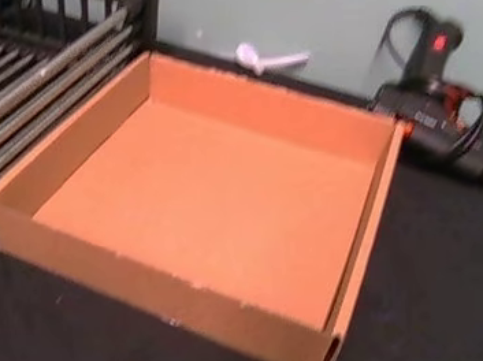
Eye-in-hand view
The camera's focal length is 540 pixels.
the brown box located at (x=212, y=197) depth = 36 cm.
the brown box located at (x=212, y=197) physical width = 20 cm.
